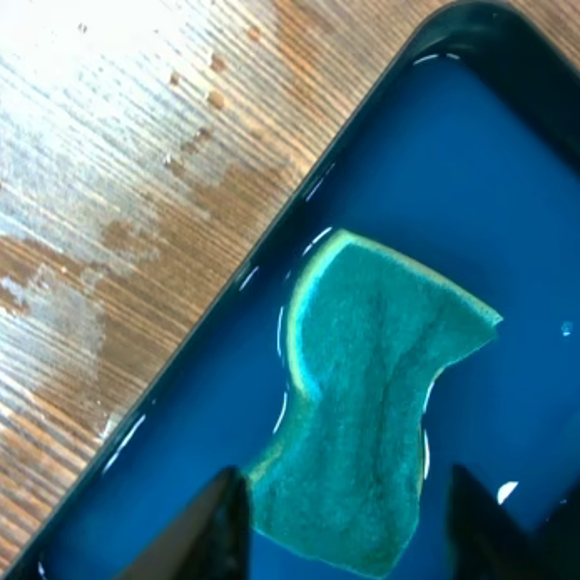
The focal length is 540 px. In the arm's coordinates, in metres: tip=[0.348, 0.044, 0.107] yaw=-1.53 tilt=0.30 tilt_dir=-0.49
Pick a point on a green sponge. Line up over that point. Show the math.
Green sponge: at (385, 323)
Spot straight below the gripper: (301, 348)
Offset right in the image: about 0.028 m
Offset up in the image: about 0.009 m
Image right, in the arm's axes = (cos(yaw), sin(yaw)) = (cos(-1.53), sin(-1.53)) = (0.041, -0.999)
Image up, in the arm's axes = (-sin(yaw), cos(yaw)) = (0.999, 0.041)
Move = offset right * image right + offset up * image up = 0.028 * (0.041, -0.999) + 0.009 * (0.999, 0.041) = (0.010, -0.028) m
Target = tip + move = (0.348, 0.044) + (0.010, -0.028) = (0.358, 0.016) m
Length of the move = sqrt(0.010^2 + (-0.028)^2) = 0.030 m
Lined up before moving (within 0.02 m)? 0.030 >= 0.02, so no
